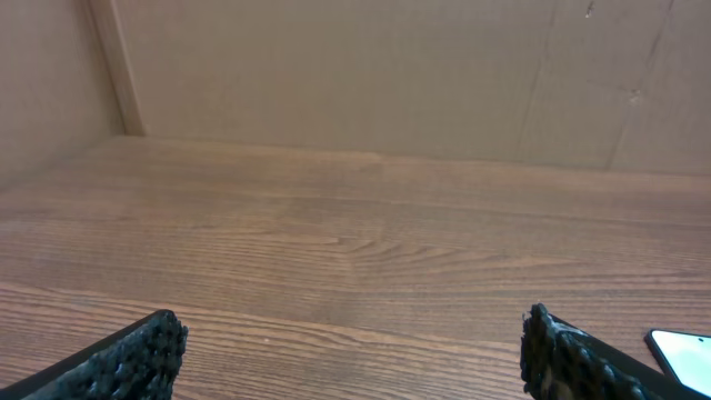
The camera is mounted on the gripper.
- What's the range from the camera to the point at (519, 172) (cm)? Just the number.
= 56.4
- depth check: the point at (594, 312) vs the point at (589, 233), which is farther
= point at (589, 233)
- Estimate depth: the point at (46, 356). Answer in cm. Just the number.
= 27.5
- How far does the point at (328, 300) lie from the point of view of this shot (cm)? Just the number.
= 32.8
